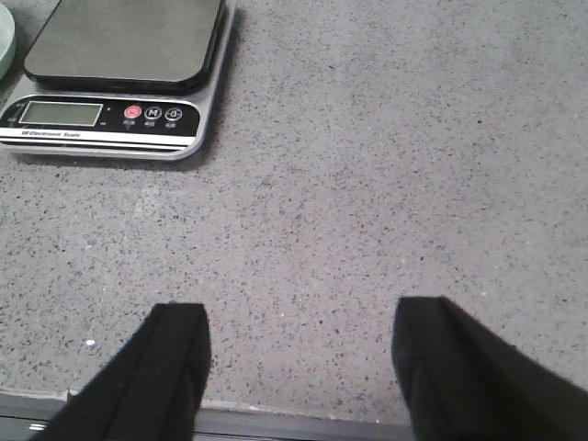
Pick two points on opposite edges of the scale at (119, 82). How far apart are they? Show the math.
True size ≈ 14.8 cm
Edge pixels: (20, 79), (218, 79)
Size in the image = 218 - 20 = 198 px
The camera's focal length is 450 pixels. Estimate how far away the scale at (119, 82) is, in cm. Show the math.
Depth = focal length × true size / size in the image = 450 × 14.8 / 198 = 33.6 cm
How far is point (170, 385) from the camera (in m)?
0.075
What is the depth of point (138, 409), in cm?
7.0
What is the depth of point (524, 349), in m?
0.245
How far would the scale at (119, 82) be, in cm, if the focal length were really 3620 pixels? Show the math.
Depth = focal length × true size / size in the image = 3620 × 14.8 / 198 = 270.6 cm
